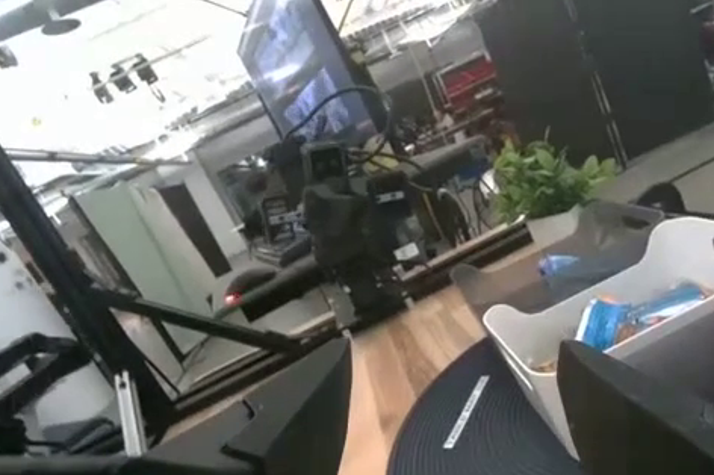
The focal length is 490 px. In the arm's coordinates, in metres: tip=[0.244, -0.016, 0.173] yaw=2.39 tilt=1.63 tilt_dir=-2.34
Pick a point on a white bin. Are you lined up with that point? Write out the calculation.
White bin: at (682, 257)
Where the gripper would land, going straight down: below the picture
Offset right in the picture ≈ 0.181 m
Offset up in the picture ≈ 0.307 m
Picture right, in the arm's axes = (cos(yaw), sin(yaw)) = (cos(2.39), sin(2.39)) = (-0.731, 0.683)
Picture up, in the arm's axes = (-sin(yaw), cos(yaw)) = (-0.683, -0.731)
Move = offset right × picture right + offset up × picture up = 0.181 × (-0.731, 0.683) + 0.307 × (-0.683, -0.731) = (-0.342, -0.101) m
New position = tip + move = (0.244, -0.016) + (-0.342, -0.101) = (-0.098, -0.117) m
Distance to move = √((-0.342)² + (-0.101)²) = 0.357 m
Lined up (within 0.02 m)? 0.357 ≥ 0.02, so no
